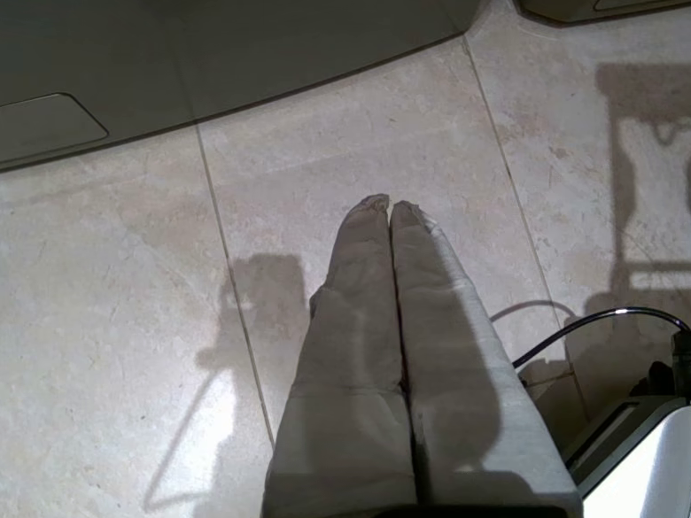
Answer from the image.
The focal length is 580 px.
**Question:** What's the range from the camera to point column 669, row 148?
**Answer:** It's 67.9 cm away.

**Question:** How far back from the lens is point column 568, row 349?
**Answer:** Estimated at 63.9 cm.

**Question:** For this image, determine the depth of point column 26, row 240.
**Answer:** Estimated at 63.9 cm.

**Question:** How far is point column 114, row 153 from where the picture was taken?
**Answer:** It's 65.6 cm away.

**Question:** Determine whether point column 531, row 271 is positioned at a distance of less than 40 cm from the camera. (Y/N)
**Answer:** N

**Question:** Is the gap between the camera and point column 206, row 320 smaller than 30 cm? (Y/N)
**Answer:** N

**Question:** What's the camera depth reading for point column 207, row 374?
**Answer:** I'd estimate 62.3 cm.

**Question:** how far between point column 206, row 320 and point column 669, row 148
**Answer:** 56.4 cm or so.

